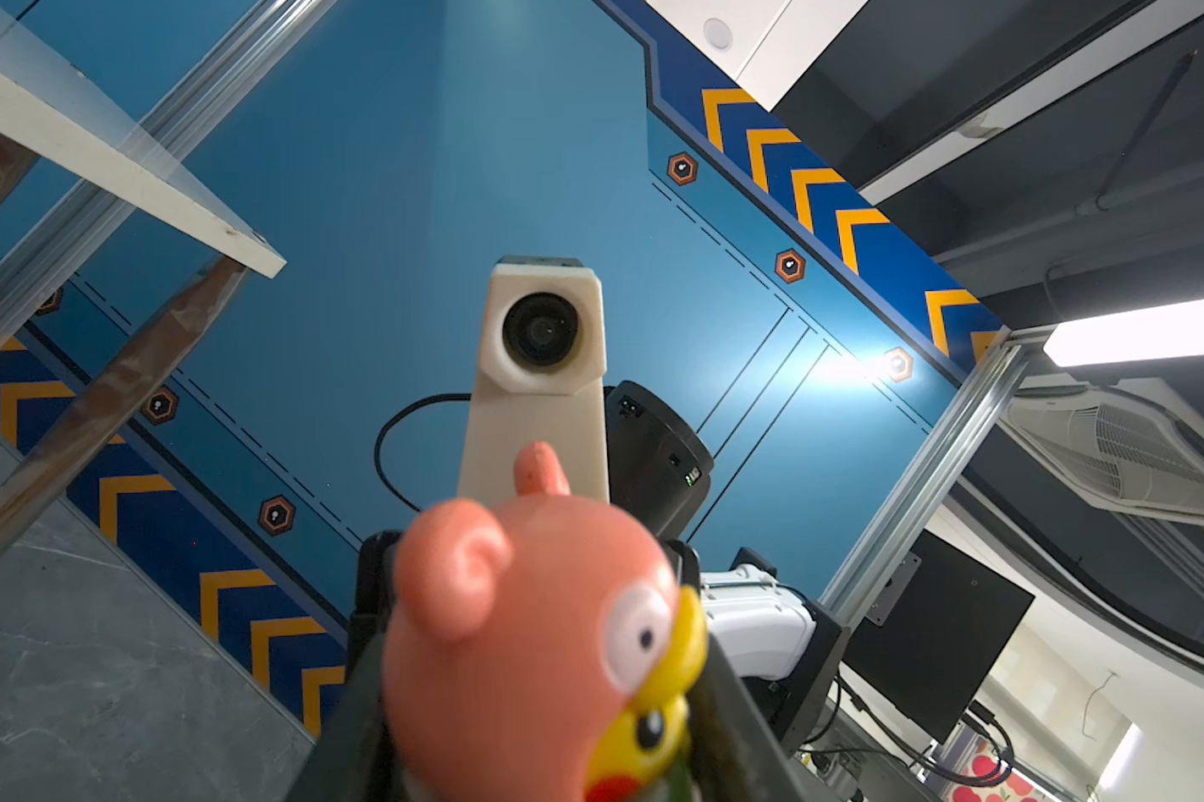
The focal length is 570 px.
the pink-orange toy figurine at (544,652) breadth ... 40mm
estimated depth of the pink-orange toy figurine at (544,652) ... 63mm
